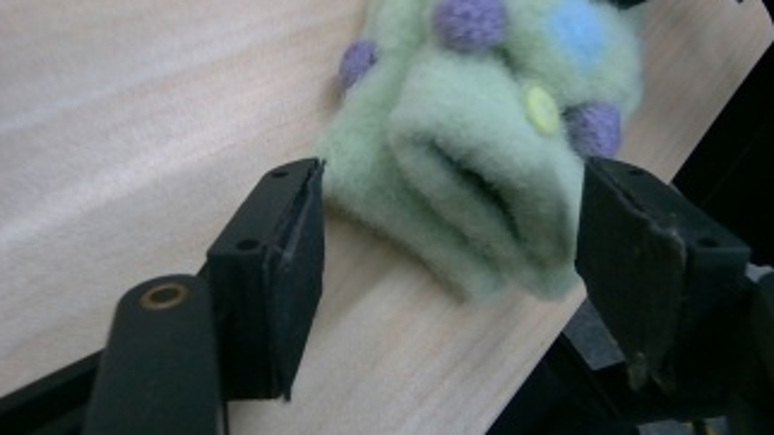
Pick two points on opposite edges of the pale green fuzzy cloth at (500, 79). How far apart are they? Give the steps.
Physical size: about 6.7 cm
Edge pixels: (364, 33), (621, 121)
Size in the image = sqrt((621 - 364)^2 + (121 - 33)^2) = 272 px
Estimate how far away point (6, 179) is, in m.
0.09
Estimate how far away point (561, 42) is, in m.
0.12
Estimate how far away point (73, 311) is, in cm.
8.9
